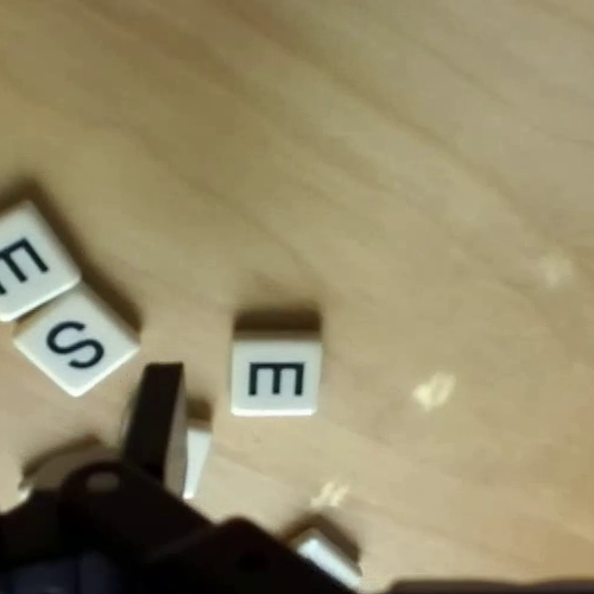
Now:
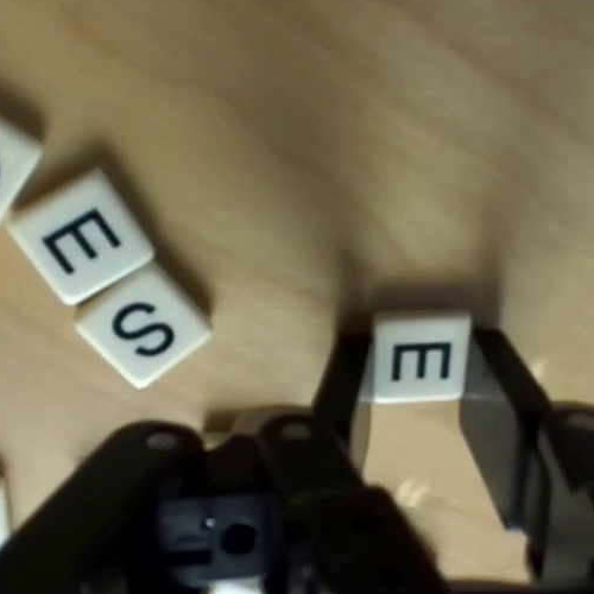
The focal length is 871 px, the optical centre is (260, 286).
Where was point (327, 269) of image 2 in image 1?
[244, 290]
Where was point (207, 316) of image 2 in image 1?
[135, 333]
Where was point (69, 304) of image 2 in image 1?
[5, 322]
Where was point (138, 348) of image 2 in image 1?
[71, 361]
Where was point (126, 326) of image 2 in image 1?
[59, 341]
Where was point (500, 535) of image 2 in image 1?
[420, 533]
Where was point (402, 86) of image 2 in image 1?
[306, 126]
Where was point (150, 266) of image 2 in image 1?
[78, 288]
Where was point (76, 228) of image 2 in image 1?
[7, 255]
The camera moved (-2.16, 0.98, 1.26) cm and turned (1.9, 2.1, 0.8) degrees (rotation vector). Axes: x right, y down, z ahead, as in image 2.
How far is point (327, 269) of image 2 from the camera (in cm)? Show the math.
Match in image 1: (244, 290)
Lens distortion: small
With the camera's turn undone = (244, 290) rotated by (-1.9, -2.1, -0.8) degrees = (212, 319)
Disparity in x = 212 - 327 = -115 px
Pixels from centre = 212 - 260 = -48 px
Depth = (focal length × move right - pixels from centre × move ahead) / disparity = (871 × (-2.16) - (-48) × 1.26) / (-115) = (-1881.36 - (-60.48)) / (-115) = -1820.88 / (-115) = 15.8 cm
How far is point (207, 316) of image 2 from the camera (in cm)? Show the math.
Match in image 1: (135, 333)
Lens distortion: small
With the camera's turn undone = (135, 333) rotated by (-1.9, -2.1, -0.8) degrees = (103, 364)
Disparity in x = 103 - 207 = -104 px
Pixels from centre = 103 - 260 = -157 px
Depth = (focal length × move right - pixels from centre × move ahead) / disparity = (871 × (-2.16) - (-157) × 1.26) / (-104) = (-1881.36 - (-197.82)) / (-104) = -1683.54 / (-104) = 16.2 cm
